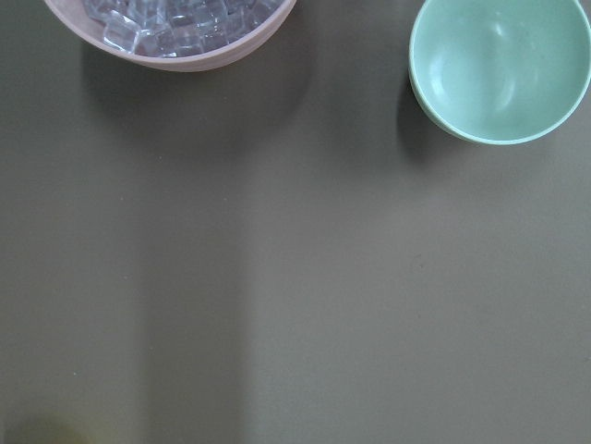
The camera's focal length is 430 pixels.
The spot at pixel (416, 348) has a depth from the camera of 14.7 inches.
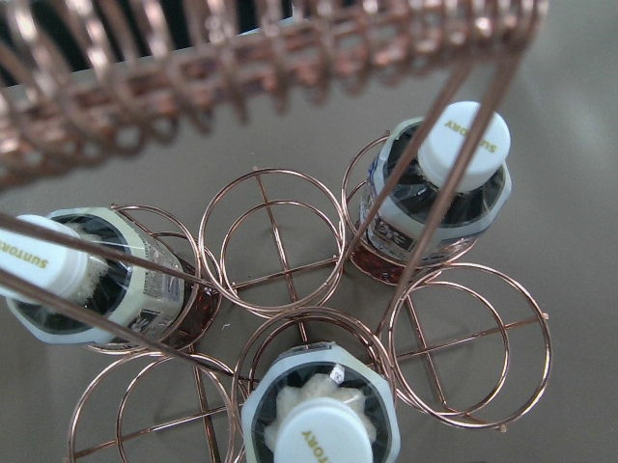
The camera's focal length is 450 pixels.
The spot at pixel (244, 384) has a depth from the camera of 13.3 inches.
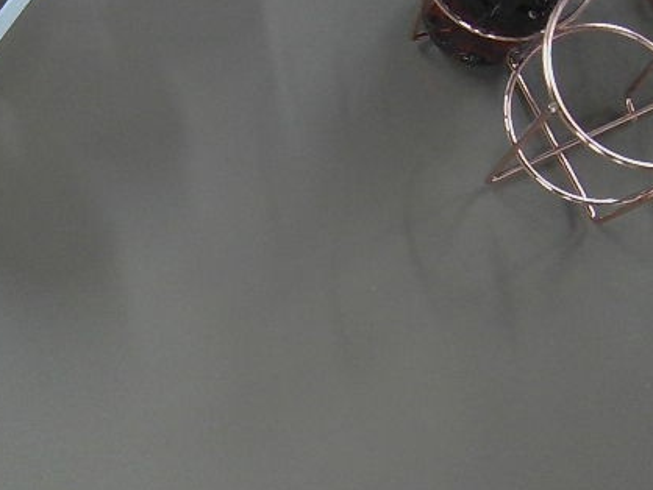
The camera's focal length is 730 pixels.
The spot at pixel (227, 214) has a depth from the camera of 15.4 inches.
